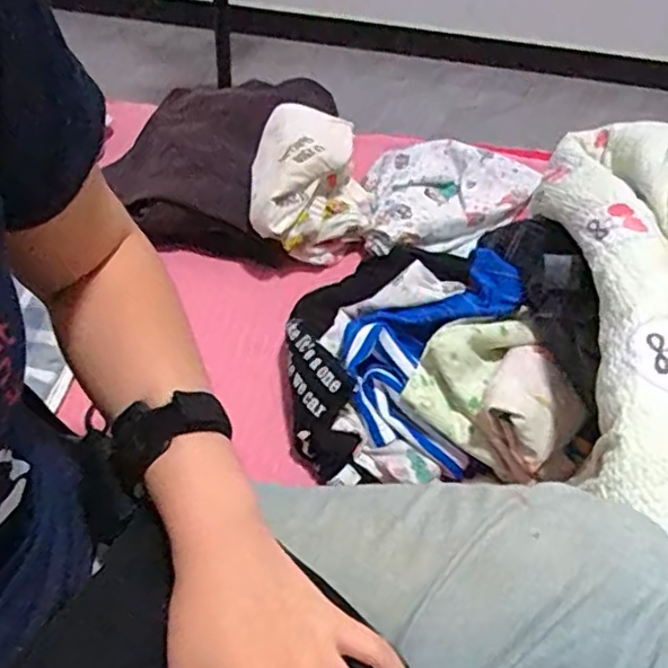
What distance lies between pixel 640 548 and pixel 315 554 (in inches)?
7.75

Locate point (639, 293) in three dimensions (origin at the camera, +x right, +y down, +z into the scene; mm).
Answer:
(236, -31, 529)

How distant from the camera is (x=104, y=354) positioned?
1.358 feet

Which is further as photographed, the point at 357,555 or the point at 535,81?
the point at 535,81

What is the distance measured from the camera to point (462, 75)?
220.9cm

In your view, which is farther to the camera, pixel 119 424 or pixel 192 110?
pixel 192 110

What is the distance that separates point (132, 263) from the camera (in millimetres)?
436

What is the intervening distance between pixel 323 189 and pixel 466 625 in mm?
546

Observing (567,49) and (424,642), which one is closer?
(424,642)

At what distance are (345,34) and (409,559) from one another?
2129mm

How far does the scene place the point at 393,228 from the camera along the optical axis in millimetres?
821

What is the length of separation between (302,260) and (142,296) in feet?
1.316

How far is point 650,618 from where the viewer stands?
380 millimetres

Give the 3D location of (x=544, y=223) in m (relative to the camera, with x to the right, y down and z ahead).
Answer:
(0.218, -0.114, 0.708)

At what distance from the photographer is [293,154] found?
787mm

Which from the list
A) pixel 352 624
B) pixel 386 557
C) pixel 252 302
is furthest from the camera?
pixel 252 302

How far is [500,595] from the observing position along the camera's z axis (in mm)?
402

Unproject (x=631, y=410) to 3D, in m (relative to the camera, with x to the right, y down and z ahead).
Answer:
(0.208, 0.053, 0.479)

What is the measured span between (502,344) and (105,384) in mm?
405

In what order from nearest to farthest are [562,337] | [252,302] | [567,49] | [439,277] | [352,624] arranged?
1. [352,624]
2. [562,337]
3. [439,277]
4. [252,302]
5. [567,49]

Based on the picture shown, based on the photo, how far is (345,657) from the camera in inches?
15.03

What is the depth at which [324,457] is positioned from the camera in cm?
64.7

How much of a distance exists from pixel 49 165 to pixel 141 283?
0.133m
